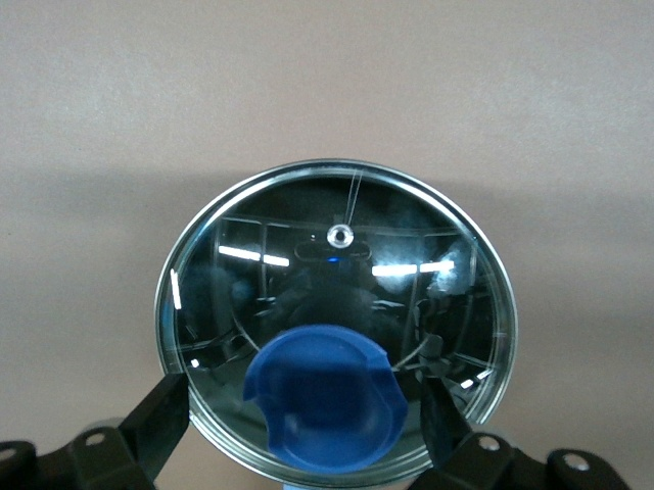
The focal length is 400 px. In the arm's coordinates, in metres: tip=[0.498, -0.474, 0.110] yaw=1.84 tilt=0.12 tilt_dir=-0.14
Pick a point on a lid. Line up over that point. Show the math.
Lid: at (351, 245)
Where the gripper would land: (305, 398)
Error right in the picture ≈ 0.019 m
Error up in the picture ≈ 0.059 m
Picture right, in the arm's axes = (cos(yaw), sin(yaw)) = (cos(1.84), sin(1.84)) = (-0.266, 0.964)
Picture up, in the arm's axes = (-sin(yaw), cos(yaw)) = (-0.964, -0.266)
Move = error right · picture right + error up · picture up = 0.019 · (-0.266, 0.964) + 0.059 · (-0.964, -0.266) = (-0.062, 0.003) m
Goal = tip + move = (0.498, -0.474) + (-0.062, 0.003) = (0.436, -0.471) m
Length of the move = √((-0.062)² + 0.003²) = 0.062 m
Lined up before moving (within 0.02 m)? 0.062 ≥ 0.02, so no
